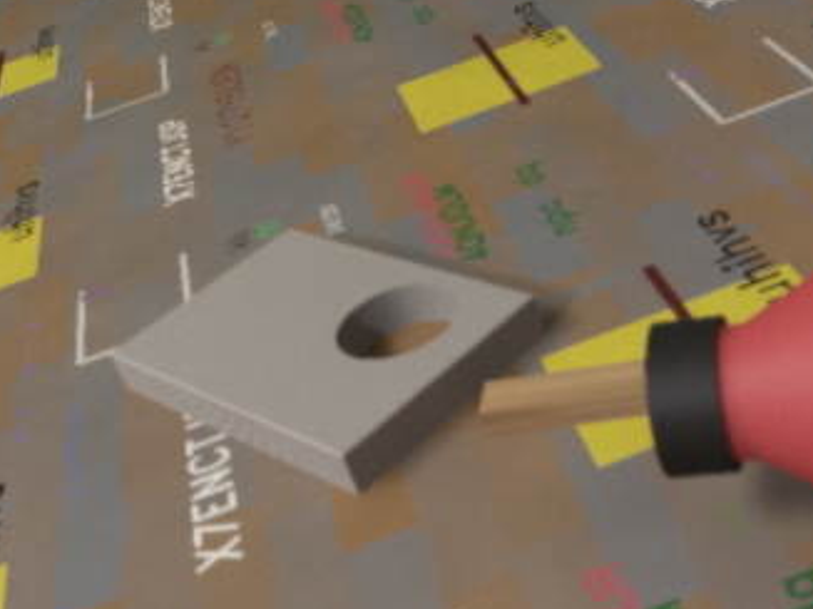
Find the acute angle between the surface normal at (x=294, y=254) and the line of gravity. ~0°.
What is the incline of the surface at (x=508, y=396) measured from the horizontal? ~0°.
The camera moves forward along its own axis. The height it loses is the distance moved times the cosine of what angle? ~60°.
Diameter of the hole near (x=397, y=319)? ~33 millimeters.
